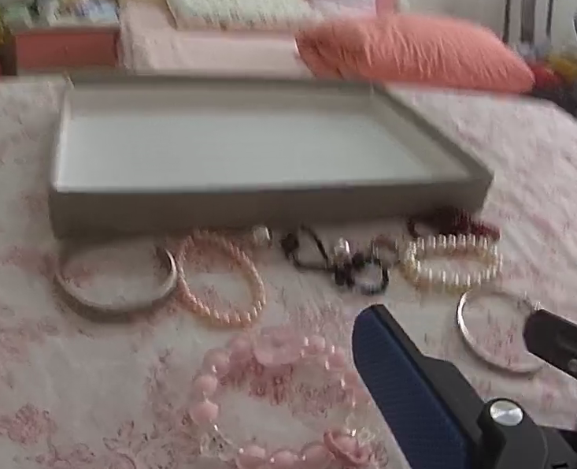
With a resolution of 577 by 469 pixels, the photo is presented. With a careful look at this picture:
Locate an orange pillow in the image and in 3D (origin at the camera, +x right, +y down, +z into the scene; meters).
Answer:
[409,56], at (0.374, -0.493, 1.313)

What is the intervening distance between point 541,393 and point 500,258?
120 millimetres

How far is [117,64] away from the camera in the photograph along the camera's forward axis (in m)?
1.83

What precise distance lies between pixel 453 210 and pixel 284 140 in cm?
15.8

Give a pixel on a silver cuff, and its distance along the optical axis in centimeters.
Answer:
(116, 281), 24.6 centimeters

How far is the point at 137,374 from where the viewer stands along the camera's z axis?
20.3cm

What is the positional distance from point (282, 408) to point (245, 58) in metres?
1.54

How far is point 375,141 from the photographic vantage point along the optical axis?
45.2cm

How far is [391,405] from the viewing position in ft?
0.33

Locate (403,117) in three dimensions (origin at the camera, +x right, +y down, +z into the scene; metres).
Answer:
(0.119, -0.112, 0.469)

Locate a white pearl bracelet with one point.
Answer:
(453, 261)

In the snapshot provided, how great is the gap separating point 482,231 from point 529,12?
8.919 ft

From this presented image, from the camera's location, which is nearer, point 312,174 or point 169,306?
point 169,306

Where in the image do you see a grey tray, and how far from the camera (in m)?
[268,210], 0.298 m

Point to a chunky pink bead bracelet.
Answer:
(275, 411)

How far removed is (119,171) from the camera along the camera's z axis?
329mm

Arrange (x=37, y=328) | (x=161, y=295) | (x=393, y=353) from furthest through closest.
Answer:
(x=161, y=295), (x=37, y=328), (x=393, y=353)

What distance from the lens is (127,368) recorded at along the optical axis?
0.20 metres

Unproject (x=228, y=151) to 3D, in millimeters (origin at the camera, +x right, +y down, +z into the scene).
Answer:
(-48, -66, 384)

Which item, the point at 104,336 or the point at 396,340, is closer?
the point at 396,340

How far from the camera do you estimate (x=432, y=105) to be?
587 millimetres

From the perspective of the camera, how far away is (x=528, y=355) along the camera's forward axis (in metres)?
0.26

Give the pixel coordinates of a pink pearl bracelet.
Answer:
[222, 278]
